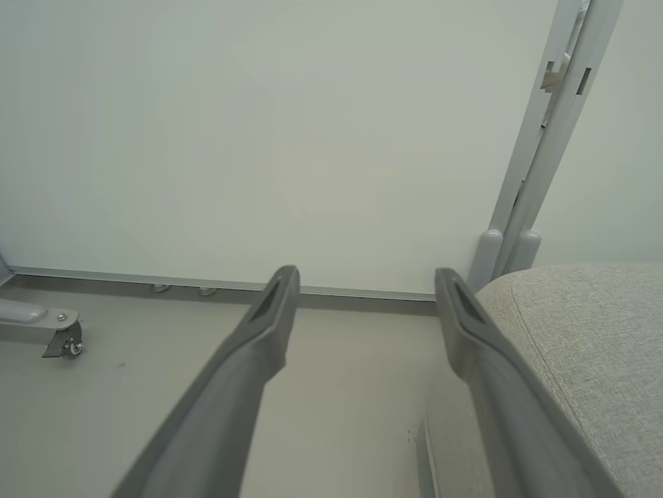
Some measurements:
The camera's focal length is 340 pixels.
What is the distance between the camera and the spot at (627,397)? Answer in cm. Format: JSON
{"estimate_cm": 18.3}
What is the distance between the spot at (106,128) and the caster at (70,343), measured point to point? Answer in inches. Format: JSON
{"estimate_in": 13.5}
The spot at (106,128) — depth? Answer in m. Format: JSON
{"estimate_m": 0.494}
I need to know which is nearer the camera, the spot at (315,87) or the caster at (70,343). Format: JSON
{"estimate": "spot at (315,87)"}
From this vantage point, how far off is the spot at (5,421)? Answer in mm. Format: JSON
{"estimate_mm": 482}
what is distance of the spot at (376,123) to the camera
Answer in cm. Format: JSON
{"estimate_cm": 46.2}
